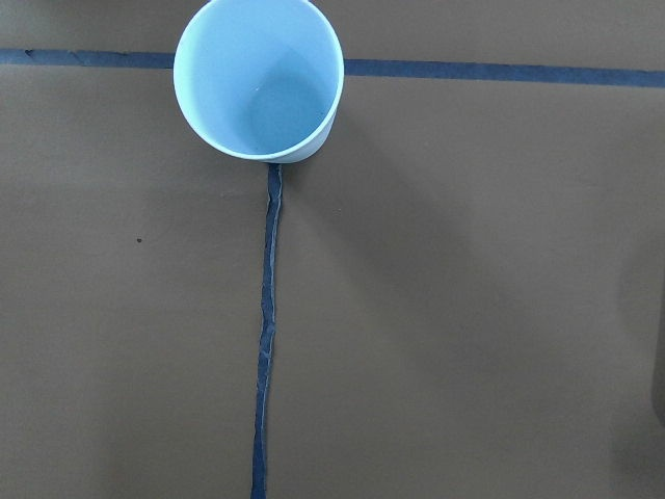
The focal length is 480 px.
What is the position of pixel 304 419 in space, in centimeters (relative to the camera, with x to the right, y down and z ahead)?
(-1.8, 10.5, 30.3)

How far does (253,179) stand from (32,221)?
14.6 cm

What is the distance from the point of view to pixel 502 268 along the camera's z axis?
29.4 centimetres

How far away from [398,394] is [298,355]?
0.218 ft

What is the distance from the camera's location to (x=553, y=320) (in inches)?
11.52

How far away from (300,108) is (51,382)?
0.777 feet

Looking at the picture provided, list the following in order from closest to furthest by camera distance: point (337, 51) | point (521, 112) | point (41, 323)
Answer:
point (337, 51)
point (521, 112)
point (41, 323)

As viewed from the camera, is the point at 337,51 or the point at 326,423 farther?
the point at 326,423

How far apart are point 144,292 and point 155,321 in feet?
0.064

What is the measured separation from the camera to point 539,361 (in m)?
0.294

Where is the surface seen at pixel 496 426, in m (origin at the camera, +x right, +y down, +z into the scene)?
(0.100, 0.107, 0.296)

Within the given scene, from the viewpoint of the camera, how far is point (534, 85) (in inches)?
11.40

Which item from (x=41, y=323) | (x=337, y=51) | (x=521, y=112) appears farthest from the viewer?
(x=41, y=323)

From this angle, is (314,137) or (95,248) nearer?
(314,137)

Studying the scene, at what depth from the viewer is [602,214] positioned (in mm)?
289

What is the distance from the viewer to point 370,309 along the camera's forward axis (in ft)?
0.980

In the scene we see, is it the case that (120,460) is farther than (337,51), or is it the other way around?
(120,460)

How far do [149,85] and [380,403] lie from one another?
24.6cm

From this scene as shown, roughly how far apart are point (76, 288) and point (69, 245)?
0.028m

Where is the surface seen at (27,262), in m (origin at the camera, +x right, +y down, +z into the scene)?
(-0.197, 0.007, 0.311)

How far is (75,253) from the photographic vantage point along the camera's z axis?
0.309m

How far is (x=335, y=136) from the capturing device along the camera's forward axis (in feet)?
0.976

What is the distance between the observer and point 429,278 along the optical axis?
29.6cm
